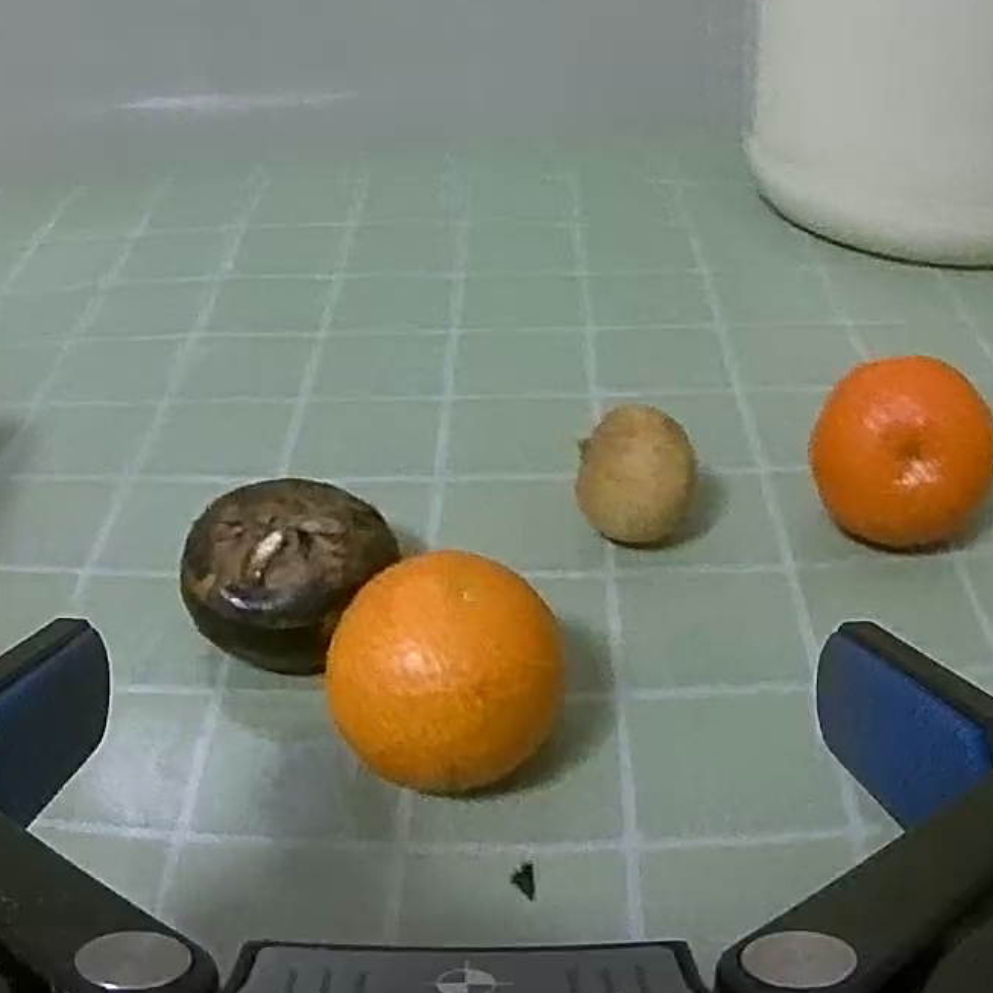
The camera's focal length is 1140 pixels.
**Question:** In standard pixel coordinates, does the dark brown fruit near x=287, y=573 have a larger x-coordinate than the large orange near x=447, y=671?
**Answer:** no

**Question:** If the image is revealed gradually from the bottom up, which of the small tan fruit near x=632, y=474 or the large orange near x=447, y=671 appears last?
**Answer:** the small tan fruit

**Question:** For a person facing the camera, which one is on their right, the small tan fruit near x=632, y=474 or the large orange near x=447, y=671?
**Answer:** the large orange

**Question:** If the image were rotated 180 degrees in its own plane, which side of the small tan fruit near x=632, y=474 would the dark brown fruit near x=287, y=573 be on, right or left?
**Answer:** right

